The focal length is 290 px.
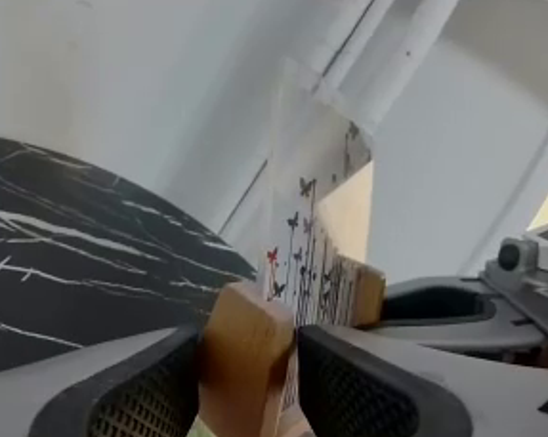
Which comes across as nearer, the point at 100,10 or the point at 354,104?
the point at 100,10

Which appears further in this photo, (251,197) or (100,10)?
(251,197)

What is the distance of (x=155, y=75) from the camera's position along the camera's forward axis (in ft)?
2.061

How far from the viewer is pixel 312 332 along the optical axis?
0.107 m

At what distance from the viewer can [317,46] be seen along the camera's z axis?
2.210ft

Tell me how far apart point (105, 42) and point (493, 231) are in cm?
118.0

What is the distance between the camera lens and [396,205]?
895 mm

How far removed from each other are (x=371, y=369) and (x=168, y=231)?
0.488 m

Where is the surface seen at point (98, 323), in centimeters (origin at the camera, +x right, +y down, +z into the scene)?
(-18.5, 11.8, 27.2)

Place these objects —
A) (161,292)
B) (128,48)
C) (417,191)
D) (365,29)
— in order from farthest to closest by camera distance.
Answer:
(417,191) > (365,29) > (128,48) > (161,292)

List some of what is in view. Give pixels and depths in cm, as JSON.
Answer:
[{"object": "wood block", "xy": [249, 374], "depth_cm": 10.4}]

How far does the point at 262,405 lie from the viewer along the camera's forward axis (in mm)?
103

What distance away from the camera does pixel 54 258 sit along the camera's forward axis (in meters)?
0.293

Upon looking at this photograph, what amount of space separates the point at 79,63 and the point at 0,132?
0.201 metres

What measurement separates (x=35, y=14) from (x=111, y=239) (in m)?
0.398

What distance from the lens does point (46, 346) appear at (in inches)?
8.37

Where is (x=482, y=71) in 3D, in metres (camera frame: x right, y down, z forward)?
(0.679, -0.448, 0.762)

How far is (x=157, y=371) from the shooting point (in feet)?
0.262
